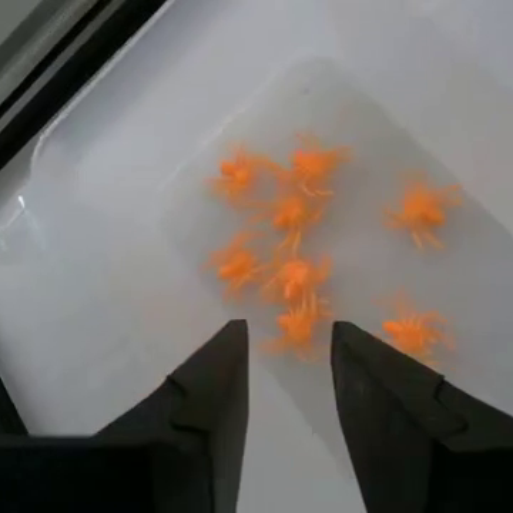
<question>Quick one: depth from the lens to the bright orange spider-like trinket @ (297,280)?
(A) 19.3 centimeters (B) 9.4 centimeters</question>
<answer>A</answer>
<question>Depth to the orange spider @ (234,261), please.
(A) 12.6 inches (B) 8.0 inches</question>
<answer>B</answer>
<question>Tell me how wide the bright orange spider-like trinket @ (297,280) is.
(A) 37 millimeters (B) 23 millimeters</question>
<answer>B</answer>
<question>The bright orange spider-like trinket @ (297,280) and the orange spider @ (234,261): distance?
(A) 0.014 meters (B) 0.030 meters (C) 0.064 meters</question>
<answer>B</answer>
